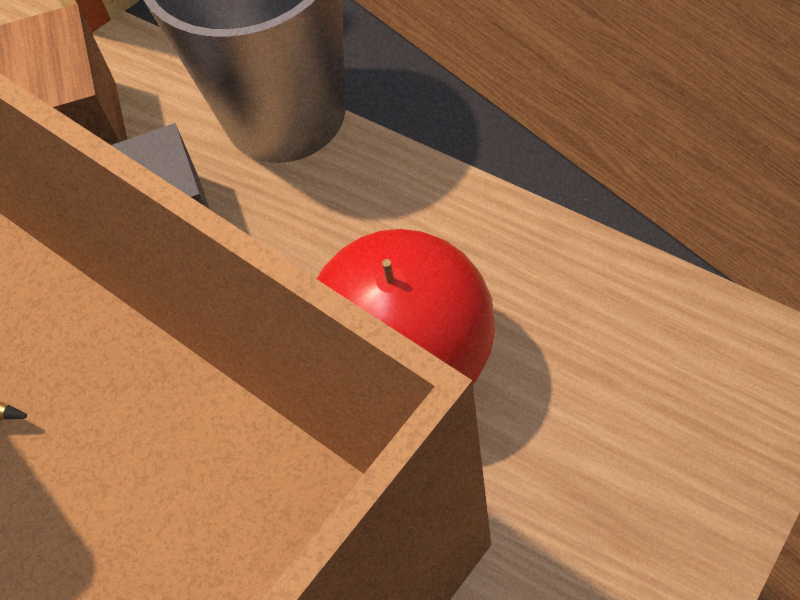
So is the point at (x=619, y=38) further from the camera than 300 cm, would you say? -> nope
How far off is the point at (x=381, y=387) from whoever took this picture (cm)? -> around 29.3 cm
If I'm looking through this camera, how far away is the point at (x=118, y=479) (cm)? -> around 38.9 cm
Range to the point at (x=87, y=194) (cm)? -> around 33.7 cm
